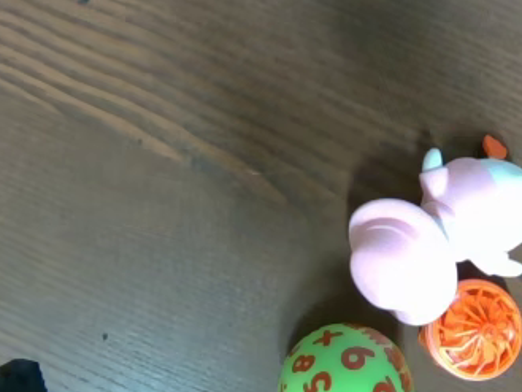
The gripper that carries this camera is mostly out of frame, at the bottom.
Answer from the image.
1. Along the direction of approach, how far does the pink toy lie ahead of the tips? Answer in inches. Just the number.
6.2
2. Please report the left/right offset of the pink toy from the gripper. Answer in inches.
right by 3.9
